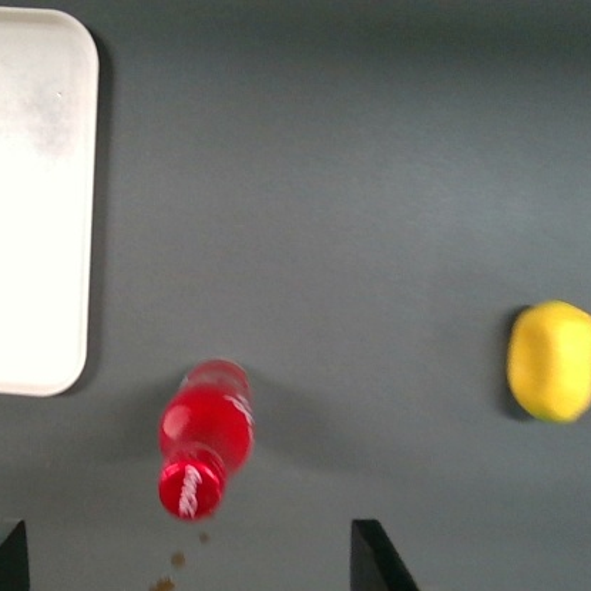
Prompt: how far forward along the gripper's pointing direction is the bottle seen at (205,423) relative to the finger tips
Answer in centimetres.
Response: About 11.7 centimetres

